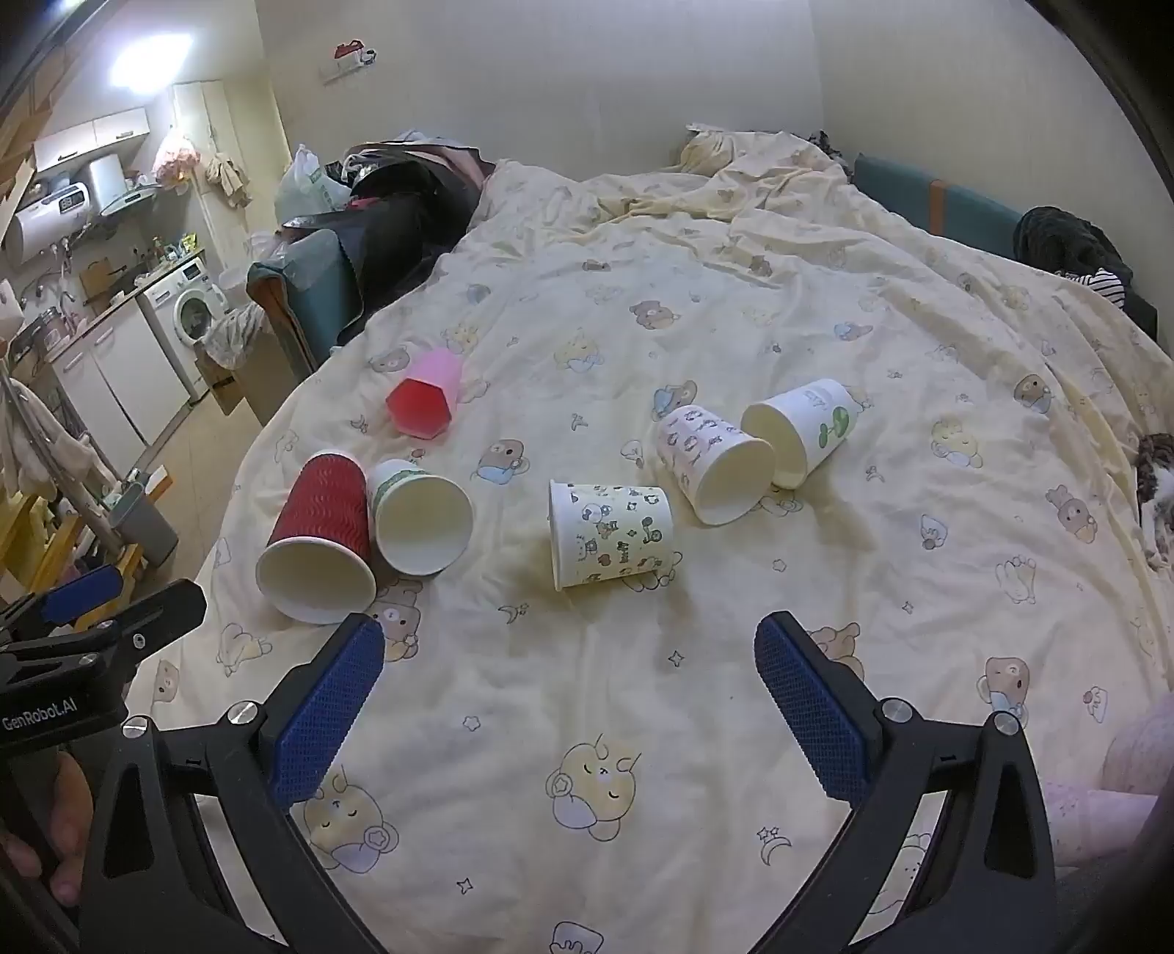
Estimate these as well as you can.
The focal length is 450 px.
Query: Suppose the patterned cup @ 609,531 gets towed away from the red ribbed paper cup @ 315,574. Which side of the patterned cup @ 609,531 is at the front, left or right?
Result: right
Query: If each object's y is its pixel distance from the top edge of the image, which is nearer zero, the pink hexagonal cup @ 422,405 or the red ribbed paper cup @ 315,574?
Result: the pink hexagonal cup
Query: Which side of the pink hexagonal cup @ 422,405 is the patterned cup @ 609,531 not on, left or right?
Result: left
Query: If the camera had to face away from the red ribbed paper cup @ 315,574, which way would it rotate, right or left?
Result: right
